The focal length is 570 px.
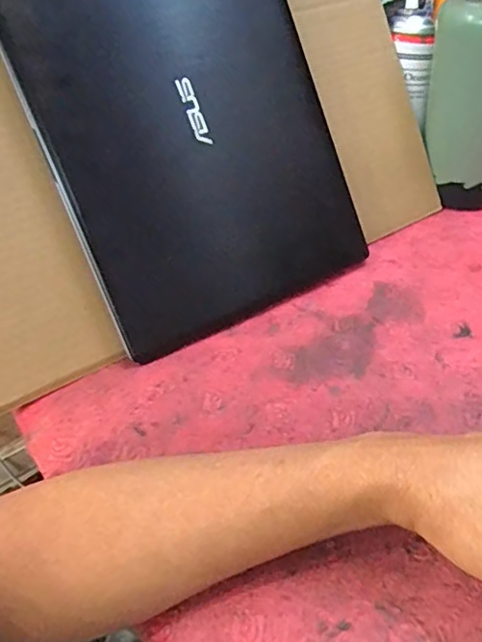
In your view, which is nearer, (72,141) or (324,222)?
(72,141)

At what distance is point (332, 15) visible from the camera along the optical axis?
48.7 centimetres

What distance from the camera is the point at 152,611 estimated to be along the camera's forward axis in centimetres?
30.0

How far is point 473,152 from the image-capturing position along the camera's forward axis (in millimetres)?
529

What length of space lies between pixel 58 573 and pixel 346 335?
0.26 metres

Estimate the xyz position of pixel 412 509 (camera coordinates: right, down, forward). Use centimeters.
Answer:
(8.1, 8.8, 27.0)

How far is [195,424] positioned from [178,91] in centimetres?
24.7

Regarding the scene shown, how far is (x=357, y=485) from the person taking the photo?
0.902ft

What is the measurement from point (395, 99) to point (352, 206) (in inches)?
4.80

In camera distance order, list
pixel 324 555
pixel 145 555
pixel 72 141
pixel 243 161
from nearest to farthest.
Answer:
pixel 145 555 < pixel 324 555 < pixel 72 141 < pixel 243 161

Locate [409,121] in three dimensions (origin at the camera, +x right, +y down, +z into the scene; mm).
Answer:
(167, -198, 538)

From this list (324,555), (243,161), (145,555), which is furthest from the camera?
(243,161)

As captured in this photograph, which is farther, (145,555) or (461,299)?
(461,299)

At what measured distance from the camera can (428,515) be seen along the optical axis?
0.26 metres

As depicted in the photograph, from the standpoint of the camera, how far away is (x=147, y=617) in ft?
0.99

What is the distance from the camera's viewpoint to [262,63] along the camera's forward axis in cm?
45.7

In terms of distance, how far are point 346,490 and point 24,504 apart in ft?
0.54

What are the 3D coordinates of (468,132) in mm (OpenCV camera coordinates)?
(220, -182, 521)

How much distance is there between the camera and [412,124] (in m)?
0.54

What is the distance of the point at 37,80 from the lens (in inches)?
15.40

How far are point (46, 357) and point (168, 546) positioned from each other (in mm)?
202

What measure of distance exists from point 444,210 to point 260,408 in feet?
1.02

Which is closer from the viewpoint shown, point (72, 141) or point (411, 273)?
point (72, 141)
